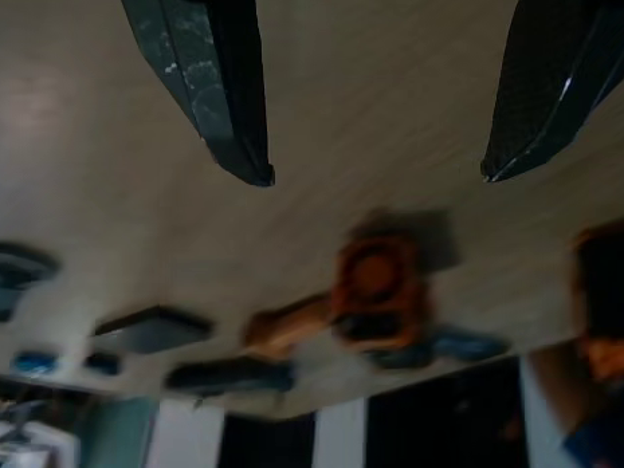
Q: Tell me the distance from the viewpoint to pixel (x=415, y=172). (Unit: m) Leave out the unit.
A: 0.31
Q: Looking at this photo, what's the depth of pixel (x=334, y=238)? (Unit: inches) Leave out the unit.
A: 16
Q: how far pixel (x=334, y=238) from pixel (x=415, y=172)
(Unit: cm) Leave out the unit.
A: 10
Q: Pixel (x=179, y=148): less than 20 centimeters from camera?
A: Nope.
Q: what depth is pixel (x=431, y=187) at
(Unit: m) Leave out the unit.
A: 0.33
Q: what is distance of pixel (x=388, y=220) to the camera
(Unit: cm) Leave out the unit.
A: 37
